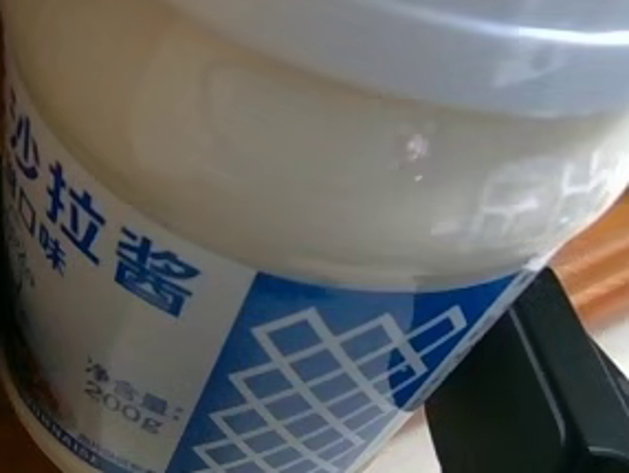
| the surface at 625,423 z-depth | 8 cm |
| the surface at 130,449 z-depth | 8 cm |
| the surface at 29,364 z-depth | 8 cm |
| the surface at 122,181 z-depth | 6 cm |
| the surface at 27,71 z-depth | 6 cm |
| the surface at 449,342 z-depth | 7 cm |
